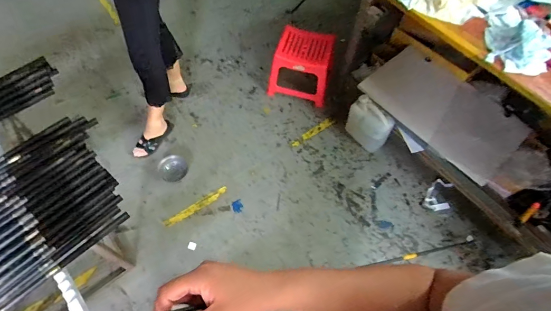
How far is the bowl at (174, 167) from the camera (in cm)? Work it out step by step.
Endpoints: (157, 168), (188, 168)
Physical size ~ 14.7 cm
Apparent size = 188 - 157 = 31 px
Focal length ~ 340 px
Depth = focal length * physical size / apparent size = 340 * 14.7 / 31 = 161.2 cm
